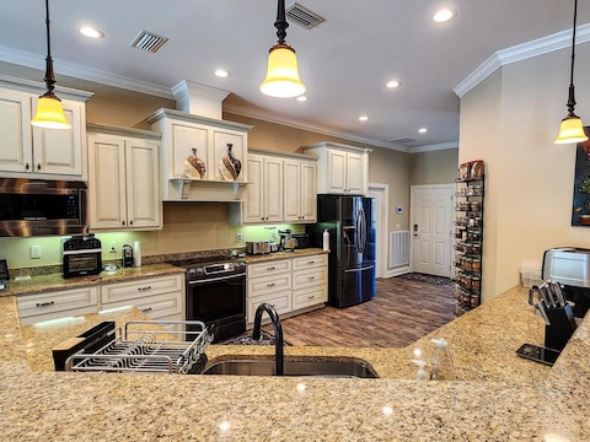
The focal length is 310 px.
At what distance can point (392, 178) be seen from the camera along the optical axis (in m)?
6.71

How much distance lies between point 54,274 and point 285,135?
336cm

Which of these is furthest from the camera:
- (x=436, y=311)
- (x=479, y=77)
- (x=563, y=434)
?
(x=436, y=311)

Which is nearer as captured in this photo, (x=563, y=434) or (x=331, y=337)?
(x=563, y=434)

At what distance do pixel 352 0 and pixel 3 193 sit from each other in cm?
304

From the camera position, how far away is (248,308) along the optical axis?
12.7 feet

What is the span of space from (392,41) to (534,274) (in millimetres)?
2260

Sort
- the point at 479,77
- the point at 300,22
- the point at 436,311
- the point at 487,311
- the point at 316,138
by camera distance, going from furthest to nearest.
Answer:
the point at 316,138, the point at 436,311, the point at 479,77, the point at 300,22, the point at 487,311

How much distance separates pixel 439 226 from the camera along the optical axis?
661cm

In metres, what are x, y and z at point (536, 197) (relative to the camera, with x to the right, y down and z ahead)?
(2.05, -0.20, 2.58)

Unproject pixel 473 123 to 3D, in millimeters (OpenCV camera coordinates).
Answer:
(1867, -1016, 3192)

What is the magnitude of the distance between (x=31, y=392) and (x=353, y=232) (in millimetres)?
4304

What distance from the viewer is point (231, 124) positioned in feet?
12.3

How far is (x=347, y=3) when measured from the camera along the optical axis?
2.10 metres

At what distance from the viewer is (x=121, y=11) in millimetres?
2266

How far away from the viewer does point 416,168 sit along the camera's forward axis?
7.06m

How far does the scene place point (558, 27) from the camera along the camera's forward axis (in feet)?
7.52

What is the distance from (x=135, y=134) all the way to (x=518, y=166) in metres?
3.66

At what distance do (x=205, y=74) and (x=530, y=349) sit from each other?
11.3 feet

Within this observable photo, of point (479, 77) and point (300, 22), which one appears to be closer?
point (300, 22)

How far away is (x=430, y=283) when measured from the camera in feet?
20.2

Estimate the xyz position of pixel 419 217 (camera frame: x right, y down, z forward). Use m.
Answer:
(2.83, -0.07, 6.97)

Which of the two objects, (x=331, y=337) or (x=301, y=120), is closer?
(x=331, y=337)
